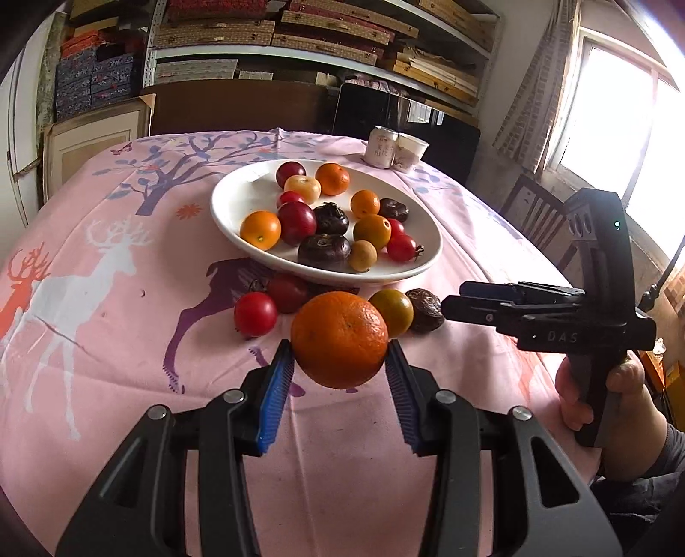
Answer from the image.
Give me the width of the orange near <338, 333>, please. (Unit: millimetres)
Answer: 42 mm
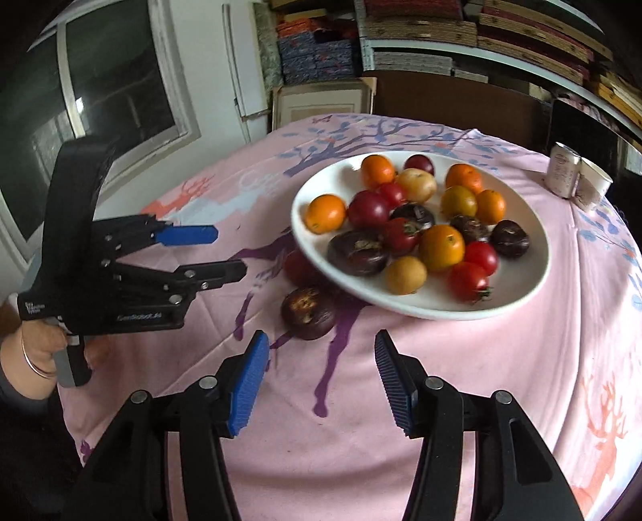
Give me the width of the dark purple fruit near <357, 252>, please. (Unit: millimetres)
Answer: 46 mm
